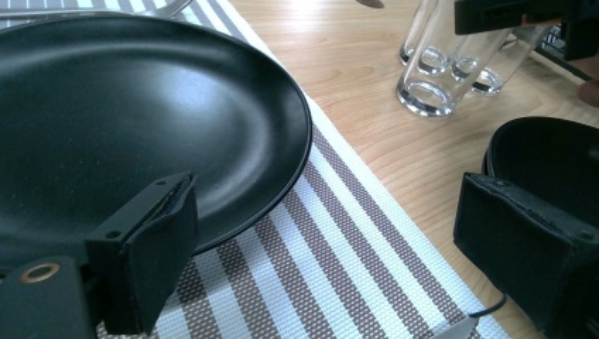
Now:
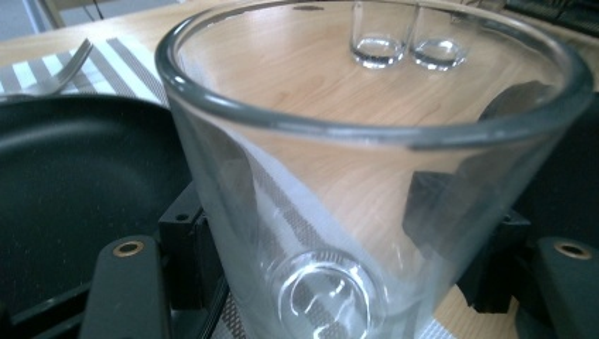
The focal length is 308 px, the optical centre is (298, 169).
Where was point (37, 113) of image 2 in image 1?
[160, 31]
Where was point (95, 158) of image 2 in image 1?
[197, 75]
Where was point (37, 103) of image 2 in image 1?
[162, 23]
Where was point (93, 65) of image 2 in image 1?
[190, 9]
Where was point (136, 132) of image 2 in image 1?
[231, 64]
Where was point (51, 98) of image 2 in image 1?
[173, 21]
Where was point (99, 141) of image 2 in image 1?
[201, 64]
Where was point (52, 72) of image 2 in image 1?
[158, 6]
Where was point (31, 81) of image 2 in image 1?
[142, 8]
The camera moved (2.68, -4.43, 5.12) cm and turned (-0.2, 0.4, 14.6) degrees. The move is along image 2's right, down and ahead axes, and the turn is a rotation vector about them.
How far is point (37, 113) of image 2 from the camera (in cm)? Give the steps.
In image 1: (160, 31)
Lens distortion: small
Corrected for the turn = (160, 31) rotated by (0.2, -0.4, -14.6) degrees = (127, 69)
Parallax in x = 127 − 37 = 90 px
Pixels from centre = 127 − 298 = -171 px
Depth = (focal length × move right − pixels from centre × move ahead) ÷ parallax = (308 × 2.68 − (-171) × 5.12) ÷ 90 = (825.44 − (-875.52)) ÷ 90 = 1700.96 ÷ 90 = 18.9 cm
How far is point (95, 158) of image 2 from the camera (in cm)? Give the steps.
In image 1: (197, 75)
Lens distortion: small
Corrected for the turn = (197, 75) rotated by (0.2, -0.4, -14.6) degrees = (174, 102)
Parallax in x = 174 − 95 = 79 px
Pixels from centre = 174 − 298 = -124 px
Depth = (focal length × move right − pixels from centre × move ahead) ÷ parallax = (308 × 2.68 − (-124) × 5.12) ÷ 79 = (825.44 − (-634.88)) ÷ 79 = 1460.32 ÷ 79 = 18.5 cm
